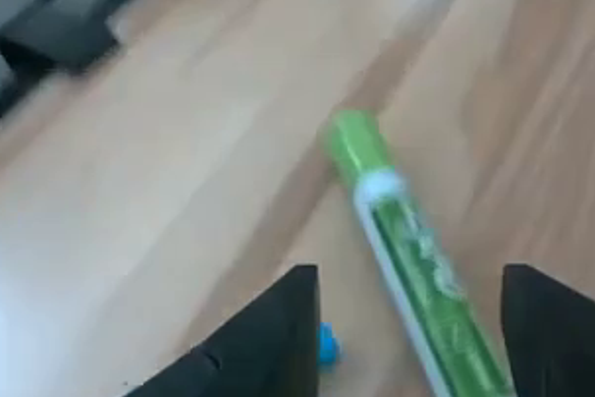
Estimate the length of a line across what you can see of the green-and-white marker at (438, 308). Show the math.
Physical size ≈ 1.6 cm
Endpoints: (405, 323), (464, 297)
Size in the image = √((464 - 405)² + (323 - 297)²) = 64 px
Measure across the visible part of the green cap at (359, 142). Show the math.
Physical size ≈ 1.7 cm
Endpoints: (333, 156), (380, 132)
Size in the image = √((380 - 333)² + (156 - 132)²) = 53 px
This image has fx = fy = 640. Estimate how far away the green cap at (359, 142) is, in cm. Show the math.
Distance = focal length · physical size / size in the image = 640 · 1.7 / 53 = 20.5 cm
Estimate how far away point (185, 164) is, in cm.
22.4
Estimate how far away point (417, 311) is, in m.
0.158
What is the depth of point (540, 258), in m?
0.179
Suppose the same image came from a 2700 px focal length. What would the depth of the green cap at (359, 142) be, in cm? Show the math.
Distance = focal length · physical size / size in the image = 2700 · 1.7 / 53 = 86.6 cm
